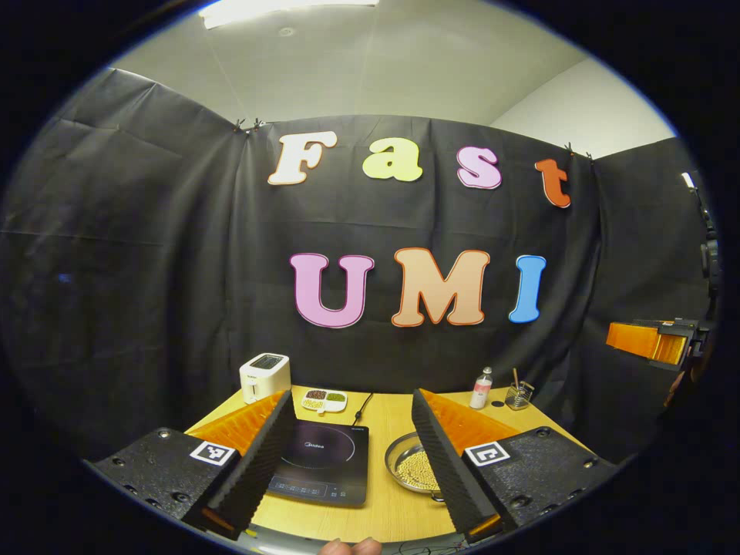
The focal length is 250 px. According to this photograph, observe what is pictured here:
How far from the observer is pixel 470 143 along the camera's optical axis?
33.49 inches

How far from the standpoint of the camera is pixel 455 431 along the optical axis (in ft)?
0.296

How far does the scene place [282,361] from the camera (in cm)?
77.4

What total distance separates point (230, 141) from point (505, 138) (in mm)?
1302

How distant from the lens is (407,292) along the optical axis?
826 millimetres

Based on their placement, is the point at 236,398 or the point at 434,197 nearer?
the point at 236,398

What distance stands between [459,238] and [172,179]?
3.533 ft

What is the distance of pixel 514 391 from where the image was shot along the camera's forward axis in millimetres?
708

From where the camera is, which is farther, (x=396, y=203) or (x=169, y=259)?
(x=396, y=203)

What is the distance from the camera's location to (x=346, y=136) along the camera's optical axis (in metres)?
0.890

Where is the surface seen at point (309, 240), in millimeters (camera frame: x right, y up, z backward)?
(-221, 157, -875)

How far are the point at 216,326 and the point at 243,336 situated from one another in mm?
120

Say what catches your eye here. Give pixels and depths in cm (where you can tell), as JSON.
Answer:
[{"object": "glass", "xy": [517, 396]}, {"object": "black induction cooktop", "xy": [322, 459], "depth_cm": 40.3}, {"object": "pot", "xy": [406, 468]}, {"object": "white toaster-like box", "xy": [265, 375], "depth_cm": 63.9}, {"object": "small bottle", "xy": [480, 388], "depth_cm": 70.3}]

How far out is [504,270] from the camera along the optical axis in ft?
2.730

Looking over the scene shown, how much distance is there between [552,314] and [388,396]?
78.9 cm

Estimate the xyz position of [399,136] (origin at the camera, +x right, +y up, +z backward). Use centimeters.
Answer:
(13.3, 66.6, -87.0)

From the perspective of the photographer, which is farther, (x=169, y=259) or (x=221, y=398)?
(x=221, y=398)

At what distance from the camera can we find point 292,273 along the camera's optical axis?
877 millimetres
